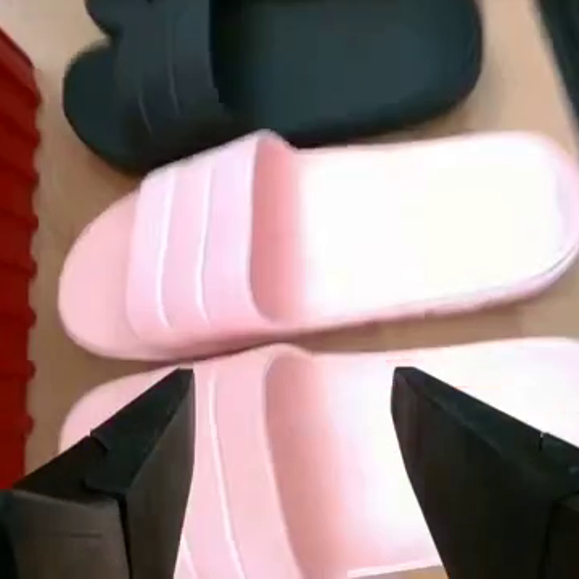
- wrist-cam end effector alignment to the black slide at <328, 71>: Right by 3.1 cm, then up by 7.3 cm.
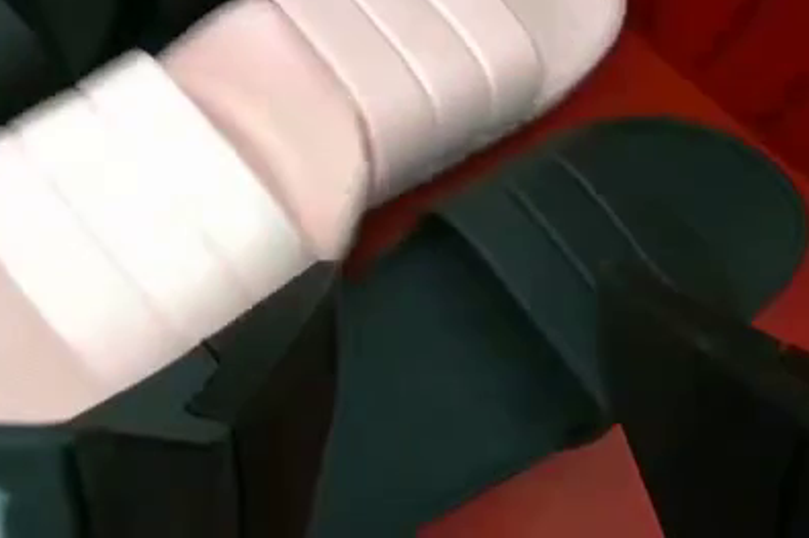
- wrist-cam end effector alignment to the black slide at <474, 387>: Right by 1.0 cm, then down by 7.0 cm.
